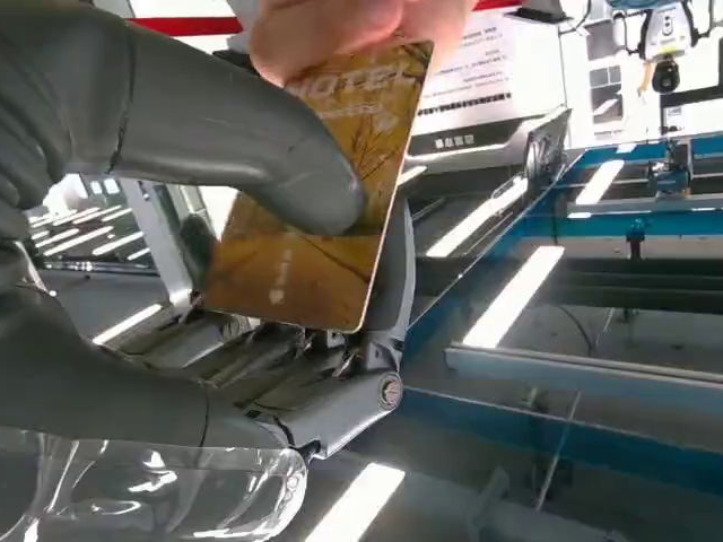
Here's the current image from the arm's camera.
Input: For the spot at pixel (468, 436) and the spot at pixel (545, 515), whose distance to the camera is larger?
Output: the spot at pixel (468, 436)
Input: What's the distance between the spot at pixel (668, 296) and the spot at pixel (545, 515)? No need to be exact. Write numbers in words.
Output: one hundred seventy-four centimetres
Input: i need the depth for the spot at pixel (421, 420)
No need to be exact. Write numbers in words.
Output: two hundred forty-eight centimetres
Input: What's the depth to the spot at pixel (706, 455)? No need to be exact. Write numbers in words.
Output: one hundred seventy-six centimetres
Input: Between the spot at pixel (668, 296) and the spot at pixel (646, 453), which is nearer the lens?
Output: the spot at pixel (646, 453)
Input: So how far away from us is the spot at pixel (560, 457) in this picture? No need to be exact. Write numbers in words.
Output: two hundred twelve centimetres
